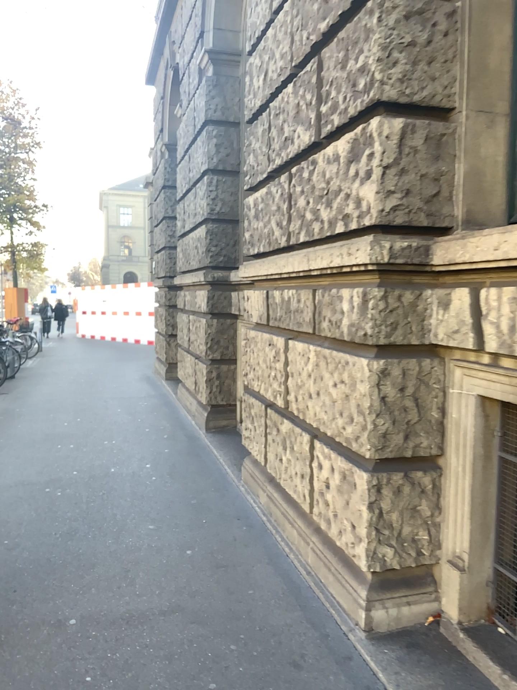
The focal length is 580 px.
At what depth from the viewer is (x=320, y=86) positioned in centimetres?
296

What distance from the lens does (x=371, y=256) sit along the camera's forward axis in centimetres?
265

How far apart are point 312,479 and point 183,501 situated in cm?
150

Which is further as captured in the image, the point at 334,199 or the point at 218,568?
the point at 218,568

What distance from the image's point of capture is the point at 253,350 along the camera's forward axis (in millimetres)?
4316

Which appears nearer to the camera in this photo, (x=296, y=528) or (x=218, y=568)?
(x=218, y=568)

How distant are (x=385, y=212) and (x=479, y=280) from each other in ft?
1.62

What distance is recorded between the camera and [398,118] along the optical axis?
8.01 ft

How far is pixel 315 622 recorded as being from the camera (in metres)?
2.70

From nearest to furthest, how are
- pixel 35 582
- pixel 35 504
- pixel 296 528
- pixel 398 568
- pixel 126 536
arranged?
pixel 398 568 → pixel 35 582 → pixel 296 528 → pixel 126 536 → pixel 35 504

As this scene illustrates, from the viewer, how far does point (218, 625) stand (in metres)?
2.71

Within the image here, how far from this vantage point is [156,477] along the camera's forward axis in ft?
15.9

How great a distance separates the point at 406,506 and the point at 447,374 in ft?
2.05

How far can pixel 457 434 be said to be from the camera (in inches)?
97.3

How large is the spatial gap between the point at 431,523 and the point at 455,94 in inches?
74.3

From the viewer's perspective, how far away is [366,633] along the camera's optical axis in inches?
101

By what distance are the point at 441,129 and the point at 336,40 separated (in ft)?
2.41

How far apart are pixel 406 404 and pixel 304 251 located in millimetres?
1077

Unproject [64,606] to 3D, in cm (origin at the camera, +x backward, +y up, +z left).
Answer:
(-288, -134, 96)

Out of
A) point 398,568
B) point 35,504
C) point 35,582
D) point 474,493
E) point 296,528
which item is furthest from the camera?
point 35,504

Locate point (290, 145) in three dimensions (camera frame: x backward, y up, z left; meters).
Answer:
(-3.41, 1.13, -0.20)

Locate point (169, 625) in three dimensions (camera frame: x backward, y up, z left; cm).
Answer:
(-271, -136, 41)

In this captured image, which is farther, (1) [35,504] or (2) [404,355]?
(1) [35,504]
